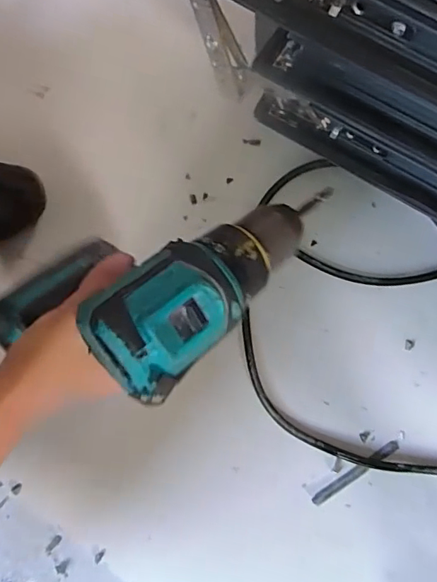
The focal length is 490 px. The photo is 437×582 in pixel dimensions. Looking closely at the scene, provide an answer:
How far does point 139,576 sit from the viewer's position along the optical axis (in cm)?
44.4

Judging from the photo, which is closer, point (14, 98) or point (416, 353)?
point (416, 353)

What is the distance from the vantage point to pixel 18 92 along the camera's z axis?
57.6 cm

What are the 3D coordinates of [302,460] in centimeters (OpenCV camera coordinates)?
(7.9, 15.9, 45.1)

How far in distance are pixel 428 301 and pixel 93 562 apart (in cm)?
40.1

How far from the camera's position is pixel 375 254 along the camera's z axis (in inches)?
19.47

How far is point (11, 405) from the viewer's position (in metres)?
0.273

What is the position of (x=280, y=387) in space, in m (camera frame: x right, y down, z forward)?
(0.060, 0.093, 0.468)

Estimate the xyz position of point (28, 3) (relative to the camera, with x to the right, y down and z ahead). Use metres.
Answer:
(-0.219, -0.333, 0.610)

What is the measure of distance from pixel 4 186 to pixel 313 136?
12.20 inches

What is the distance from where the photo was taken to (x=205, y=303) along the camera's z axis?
0.247 metres

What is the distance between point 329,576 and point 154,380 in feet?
0.998

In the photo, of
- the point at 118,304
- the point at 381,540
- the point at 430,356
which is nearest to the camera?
the point at 118,304

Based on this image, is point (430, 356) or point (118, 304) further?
point (430, 356)

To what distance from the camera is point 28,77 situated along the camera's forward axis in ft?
1.907

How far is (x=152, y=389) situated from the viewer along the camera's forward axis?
24.7 centimetres

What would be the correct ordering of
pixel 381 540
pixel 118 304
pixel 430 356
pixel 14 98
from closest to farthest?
pixel 118 304 → pixel 381 540 → pixel 430 356 → pixel 14 98

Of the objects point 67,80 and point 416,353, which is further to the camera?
point 67,80

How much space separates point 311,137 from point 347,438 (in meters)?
0.274

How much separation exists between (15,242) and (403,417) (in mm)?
421

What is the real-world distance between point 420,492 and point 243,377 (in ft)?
0.640

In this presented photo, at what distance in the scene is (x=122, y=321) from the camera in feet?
0.773

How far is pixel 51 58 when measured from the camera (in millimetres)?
588
